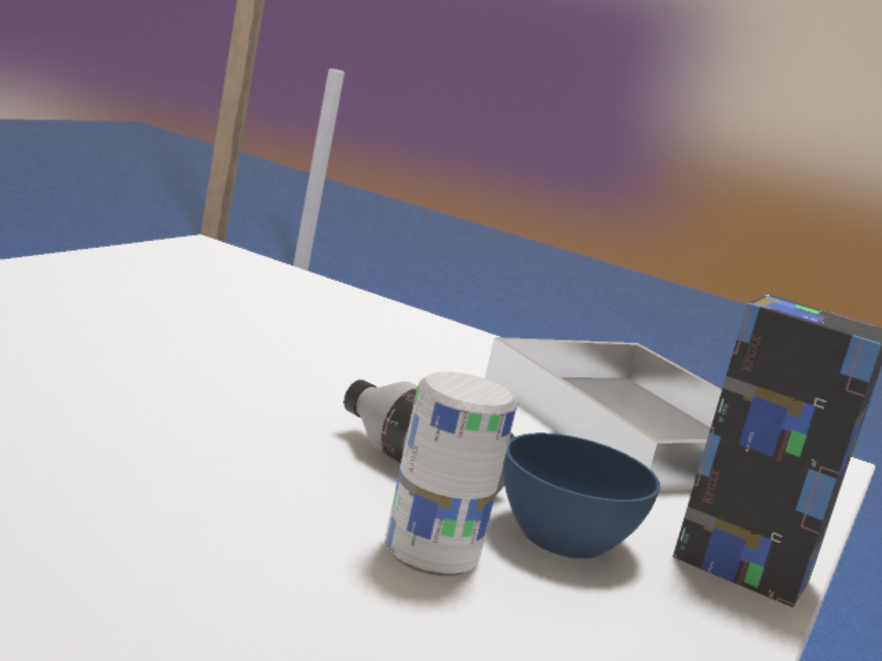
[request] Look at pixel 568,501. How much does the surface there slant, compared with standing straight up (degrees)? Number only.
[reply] 6
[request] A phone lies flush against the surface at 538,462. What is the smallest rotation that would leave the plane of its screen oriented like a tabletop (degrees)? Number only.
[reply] 72
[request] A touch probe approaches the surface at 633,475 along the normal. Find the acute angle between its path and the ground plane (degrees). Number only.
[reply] 9
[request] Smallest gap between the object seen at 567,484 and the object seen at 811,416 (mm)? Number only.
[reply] 26
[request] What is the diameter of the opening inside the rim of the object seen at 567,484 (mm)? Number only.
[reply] 110
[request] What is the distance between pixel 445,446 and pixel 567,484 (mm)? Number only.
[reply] 194
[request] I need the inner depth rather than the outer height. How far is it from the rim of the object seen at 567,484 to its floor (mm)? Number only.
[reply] 54
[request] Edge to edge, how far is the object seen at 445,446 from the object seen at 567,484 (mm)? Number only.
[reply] 29
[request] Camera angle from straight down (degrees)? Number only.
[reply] 74
